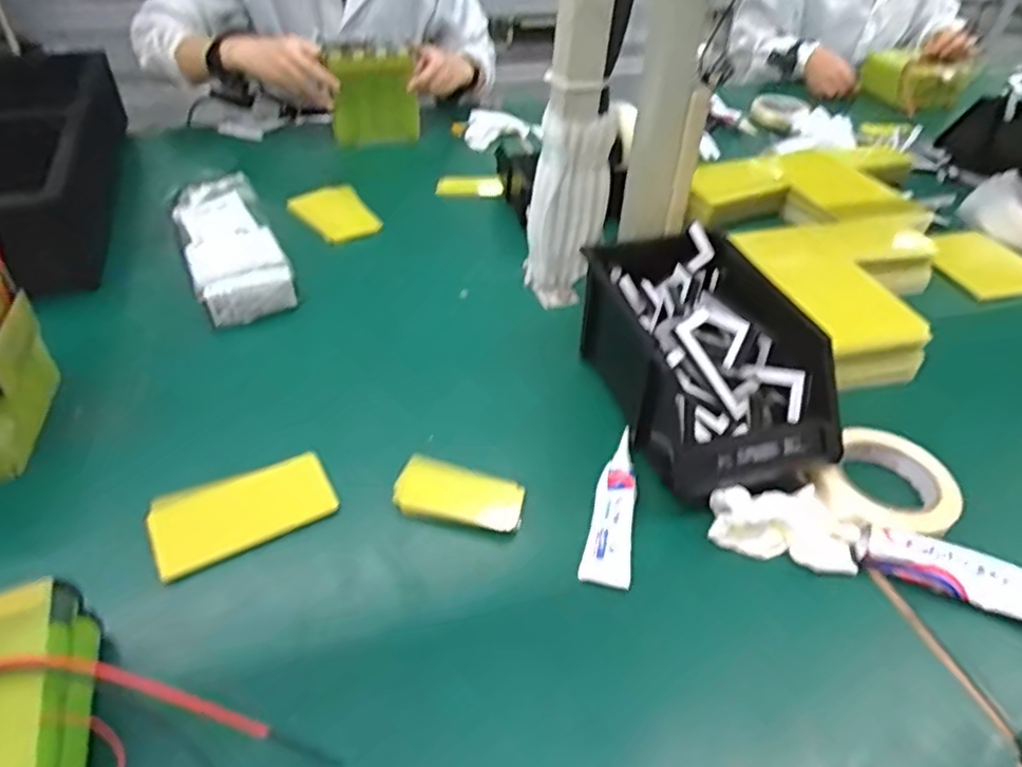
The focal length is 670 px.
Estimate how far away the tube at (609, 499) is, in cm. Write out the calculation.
Opposite edges: (628, 429), (595, 584)
True size ≈ 13.3 cm
Apparent size = √((628 - 595)² + (584 - 429)²) = 158 px
Distance = focal length · true size / apparent size = 670 · 13.3 / 158 = 56.4 cm
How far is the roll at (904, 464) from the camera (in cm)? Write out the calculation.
Opposite edges: (810, 474), (964, 504)
True size ≈ 13.8 cm
Apparent size = √((964 - 810)² + (504 - 474)²) = 157 px
Distance = focal length · true size / apparent size = 670 · 13.8 / 157 = 58.9 cm
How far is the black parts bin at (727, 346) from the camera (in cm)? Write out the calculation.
Opposite edges: (696, 221), (696, 504)
True size ≈ 26.9 cm
Apparent size = 504 - 221 = 283 px
Distance = focal length · true size / apparent size = 670 · 26.9 / 283 = 63.7 cm
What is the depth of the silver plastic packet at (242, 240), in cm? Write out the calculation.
Opposite edges: (205, 180), (252, 323)
True size ≈ 18.7 cm
Apparent size = √((252 - 205)² + (323 - 180)²) = 151 px
Distance = focal length · true size / apparent size = 670 · 18.7 / 151 = 83.0 cm
